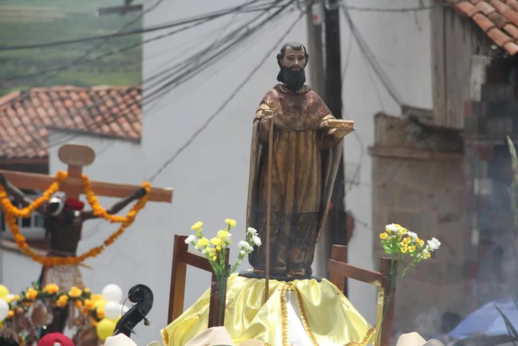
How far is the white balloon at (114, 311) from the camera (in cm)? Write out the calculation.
Edge pixels: (112, 301), (112, 319)
Real size ≈ 14.7 cm
Apparent size = 319 - 301 = 18 px
Focal length ≈ 2200 px
Depth = focal length × real size / apparent size = 2200 × 14.7 / 18 = 1796.7 cm
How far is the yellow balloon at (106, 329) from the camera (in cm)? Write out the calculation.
Edge pixels: (104, 318), (104, 340)
Real size ≈ 17.4 cm
Apparent size = 340 - 318 = 22 px
Depth = focal length × real size / apparent size = 2200 × 17.4 / 22 = 1740.0 cm
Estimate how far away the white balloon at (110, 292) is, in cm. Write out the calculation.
Edge pixels: (101, 293), (122, 293)
Real size ≈ 17.9 cm
Apparent size = 122 - 101 = 21 px
Depth = focal length × real size / apparent size = 2200 × 17.9 / 21 = 1875.2 cm
